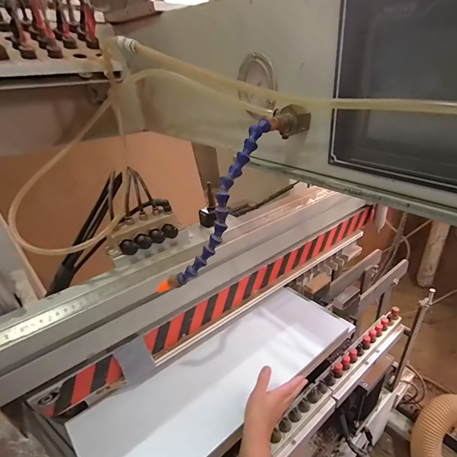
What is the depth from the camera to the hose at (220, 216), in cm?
35.3
